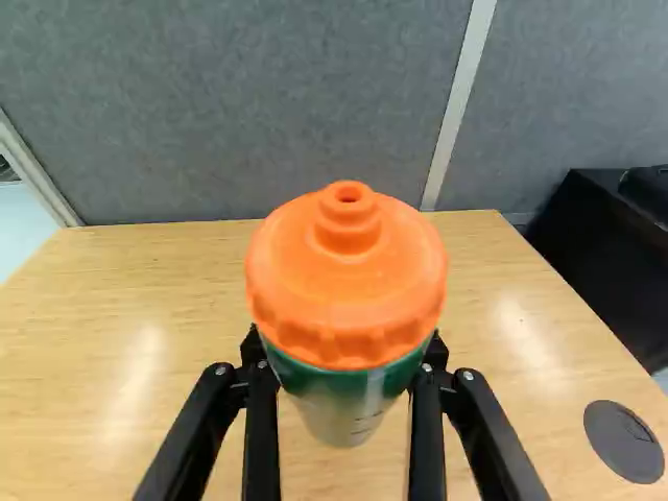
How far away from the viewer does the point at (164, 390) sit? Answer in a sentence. The point at (164, 390) sits about 31.2 centimetres away.
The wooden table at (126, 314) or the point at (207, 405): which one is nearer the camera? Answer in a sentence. Pretty sure it's the point at (207, 405).
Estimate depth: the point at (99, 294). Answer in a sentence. I'd estimate 41.7 centimetres.
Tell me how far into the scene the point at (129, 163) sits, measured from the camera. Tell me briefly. 49.4 centimetres, roughly.
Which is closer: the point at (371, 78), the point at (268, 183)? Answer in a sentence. The point at (371, 78) sits closer.
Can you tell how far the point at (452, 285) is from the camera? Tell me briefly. Approximately 45.8 centimetres.
